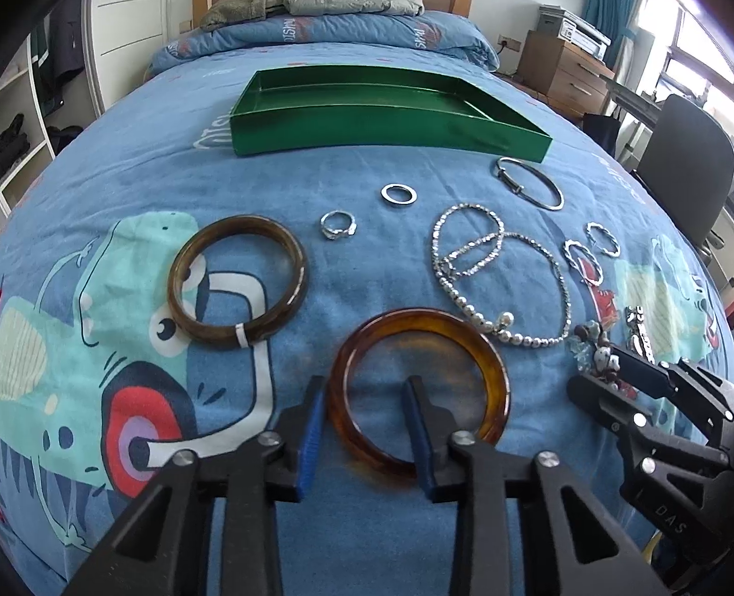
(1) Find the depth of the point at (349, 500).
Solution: 8.8 cm.
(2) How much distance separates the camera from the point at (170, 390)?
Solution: 10.3 cm.
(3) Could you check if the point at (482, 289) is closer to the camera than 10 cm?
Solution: No.
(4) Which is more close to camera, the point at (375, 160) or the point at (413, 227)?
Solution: The point at (413, 227).
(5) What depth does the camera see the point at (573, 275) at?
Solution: 15.5 cm.
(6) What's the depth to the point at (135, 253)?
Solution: 13.5 cm.
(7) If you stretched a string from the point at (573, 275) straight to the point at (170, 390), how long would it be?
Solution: 23.7 cm.
